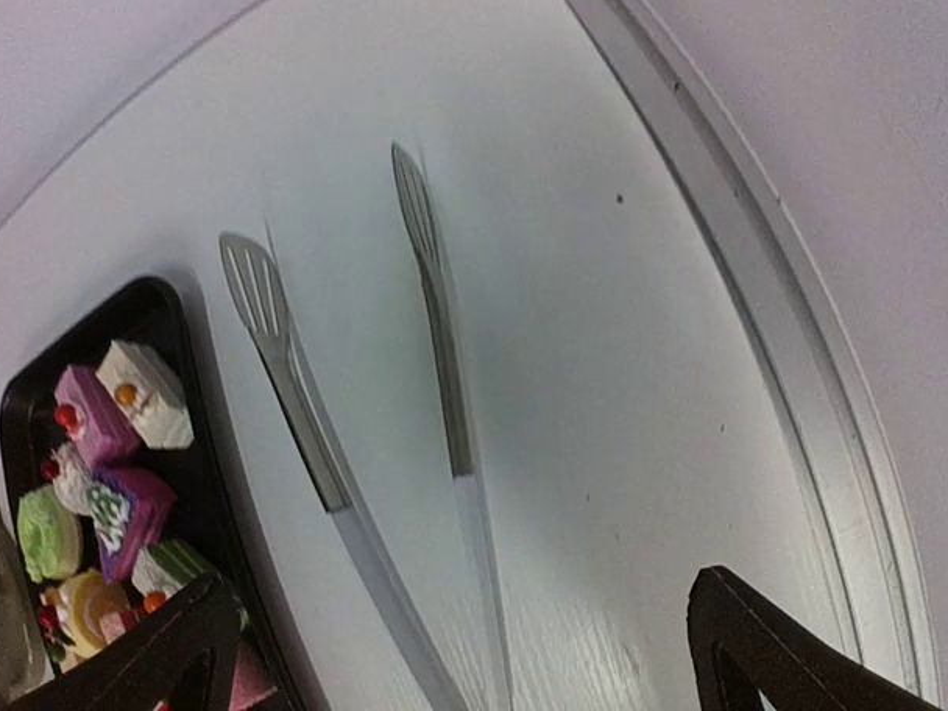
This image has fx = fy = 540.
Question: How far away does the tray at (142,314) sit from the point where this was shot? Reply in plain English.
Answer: About 29.9 cm.

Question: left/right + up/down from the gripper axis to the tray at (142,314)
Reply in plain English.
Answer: Go 20.3 cm left and 3.1 cm down.

